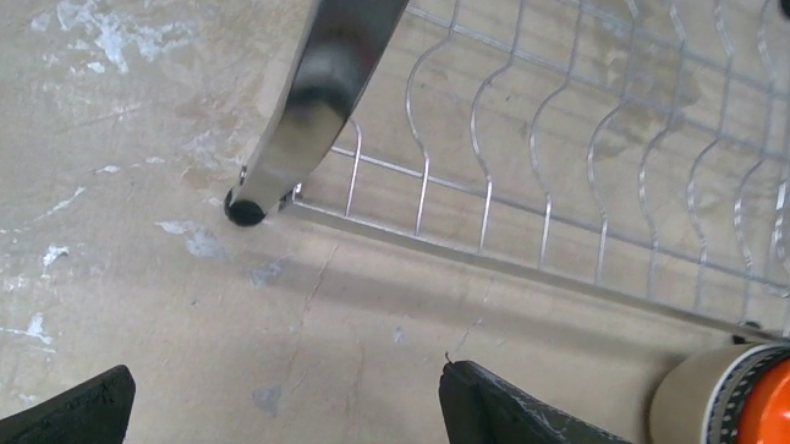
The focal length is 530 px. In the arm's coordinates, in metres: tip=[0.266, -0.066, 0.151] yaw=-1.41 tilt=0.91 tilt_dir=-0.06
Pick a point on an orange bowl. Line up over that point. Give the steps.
Orange bowl: at (785, 440)
Going straight down, the gripper lands at: (236, 343)
Offset right in the image ≈ 0.307 m
Offset up in the image ≈ -0.057 m
Image right, in the arm's axes = (cos(yaw), sin(yaw)) = (cos(-1.41), sin(-1.41)) = (0.160, -0.987)
Image up, in the arm's axes = (-sin(yaw), cos(yaw)) = (0.987, 0.160)
Move = offset right × image right + offset up × image up = 0.307 × (0.160, -0.987) + (-0.057) × (0.987, 0.160) = (-0.007, -0.312) m
Goal = tip + move = (0.266, -0.066) + (-0.007, -0.312) = (0.259, -0.378) m
Length of the move = √((-0.007)² + (-0.312)²) = 0.312 m
Lined up to begin with (within 0.02 m)? 0.312 ≥ 0.02, so no
